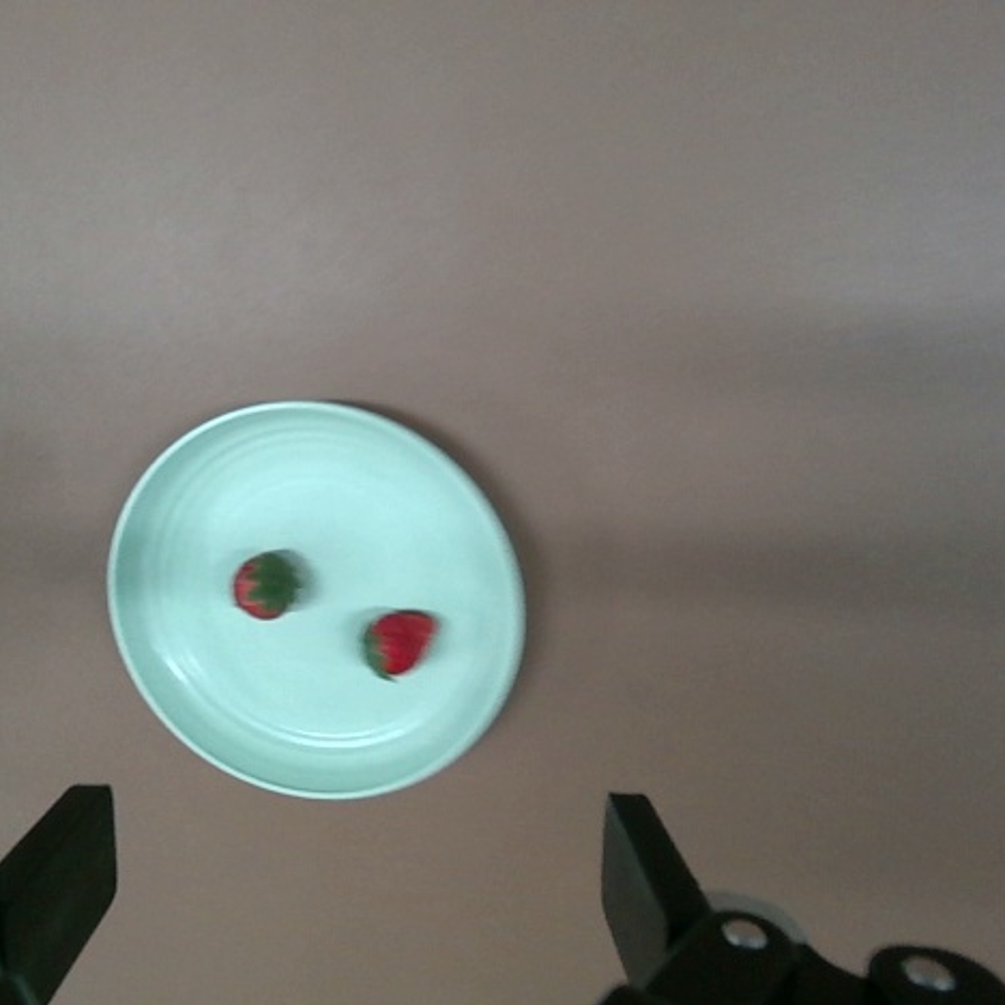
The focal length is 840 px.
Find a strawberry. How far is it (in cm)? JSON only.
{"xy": [398, 634], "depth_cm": 39.1}
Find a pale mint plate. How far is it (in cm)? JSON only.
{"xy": [336, 484], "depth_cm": 39.3}
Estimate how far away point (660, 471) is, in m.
0.38
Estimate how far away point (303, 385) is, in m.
0.39
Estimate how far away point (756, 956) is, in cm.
10.0
